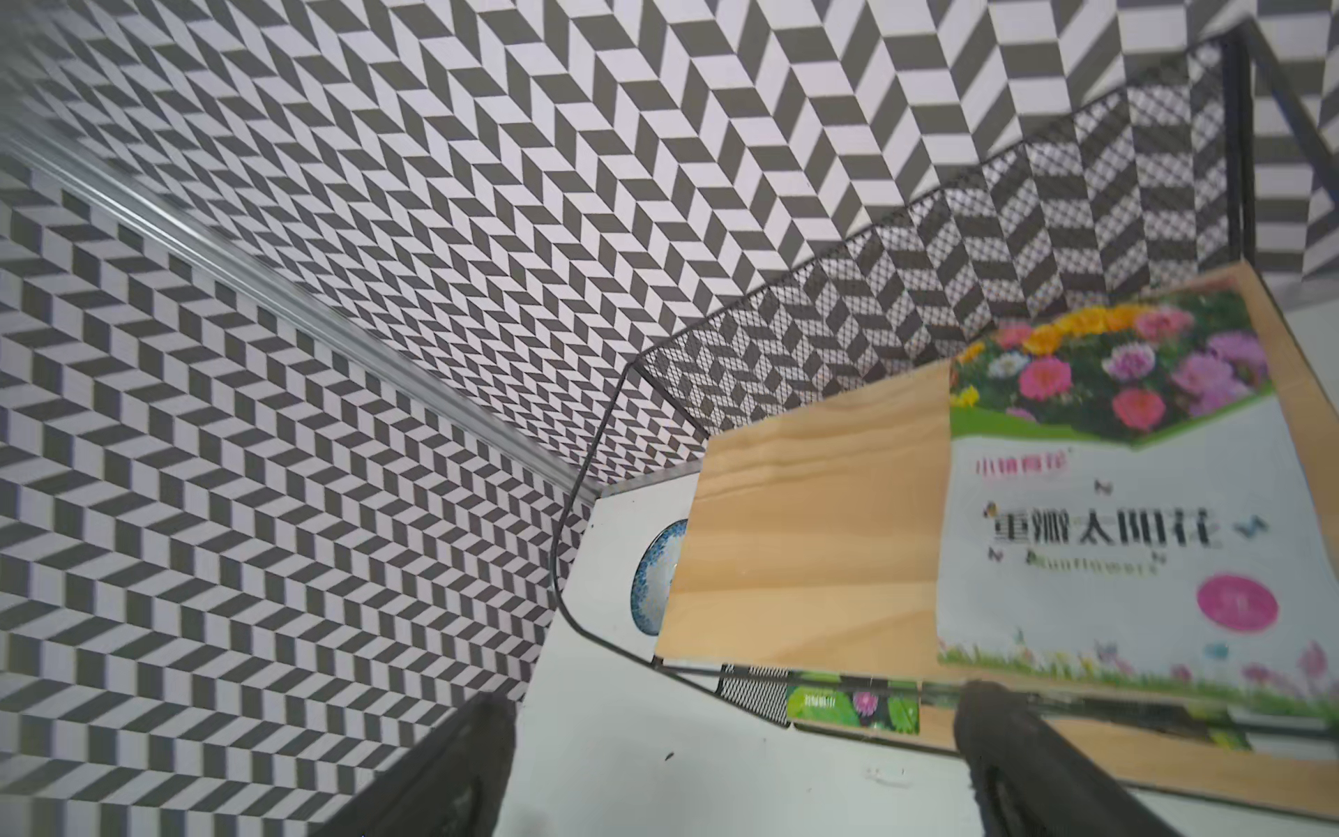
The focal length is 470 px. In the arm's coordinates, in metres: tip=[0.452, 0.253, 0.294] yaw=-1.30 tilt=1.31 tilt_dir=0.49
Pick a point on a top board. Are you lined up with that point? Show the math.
Top board: pixel (812, 522)
Going straight down, the gripper lands at: (907, 789)
Gap right in the picture: about -0.015 m
Gap up in the picture: about 0.105 m
Picture right, in the arm's axes = (cos(yaw), sin(yaw)) = (cos(-1.30), sin(-1.30)) = (0.267, -0.964)
Picture up, in the arm's axes = (-sin(yaw), cos(yaw)) = (0.964, 0.267)
Move = gap right * picture right + gap up * picture up = -0.015 * (0.267, -0.964) + 0.105 * (0.964, 0.267) = (0.097, 0.042) m
Goal = tip + move = (0.452, 0.253) + (0.097, 0.042) = (0.549, 0.295) m
Length of the move = sqrt(0.097^2 + 0.042^2) = 0.106 m
Lined up (within 0.02 m)? 0.106 >= 0.02, so no
